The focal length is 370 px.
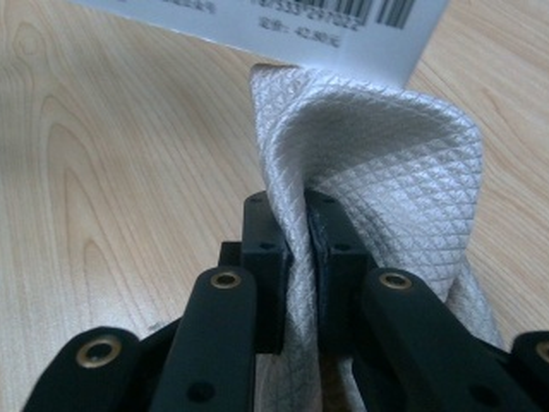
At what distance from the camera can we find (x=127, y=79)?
0.759ft

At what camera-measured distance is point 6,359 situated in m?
0.142

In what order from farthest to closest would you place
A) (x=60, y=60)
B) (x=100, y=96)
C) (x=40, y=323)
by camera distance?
1. (x=60, y=60)
2. (x=100, y=96)
3. (x=40, y=323)

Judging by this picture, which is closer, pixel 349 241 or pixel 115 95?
pixel 349 241

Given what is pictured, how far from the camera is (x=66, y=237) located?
171 mm

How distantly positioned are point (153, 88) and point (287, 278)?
186 millimetres

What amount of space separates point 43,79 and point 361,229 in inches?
9.18

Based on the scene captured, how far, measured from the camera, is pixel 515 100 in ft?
0.688

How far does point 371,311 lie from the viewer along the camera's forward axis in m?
0.068

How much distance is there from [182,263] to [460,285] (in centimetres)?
10.8

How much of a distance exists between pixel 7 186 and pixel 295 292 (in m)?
0.183

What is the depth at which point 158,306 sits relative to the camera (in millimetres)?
153

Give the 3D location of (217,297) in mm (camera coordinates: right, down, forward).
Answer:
(-11, 17, 67)

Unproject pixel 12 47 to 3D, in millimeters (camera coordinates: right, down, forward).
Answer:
(-189, -115, 256)

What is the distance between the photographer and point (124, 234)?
0.172m

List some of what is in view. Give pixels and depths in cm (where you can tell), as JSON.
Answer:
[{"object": "cloth", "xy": [386, 155], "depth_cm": 10.2}, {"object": "book", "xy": [275, 26]}]

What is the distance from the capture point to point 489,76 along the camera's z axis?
0.725 feet

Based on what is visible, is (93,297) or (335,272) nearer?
(335,272)
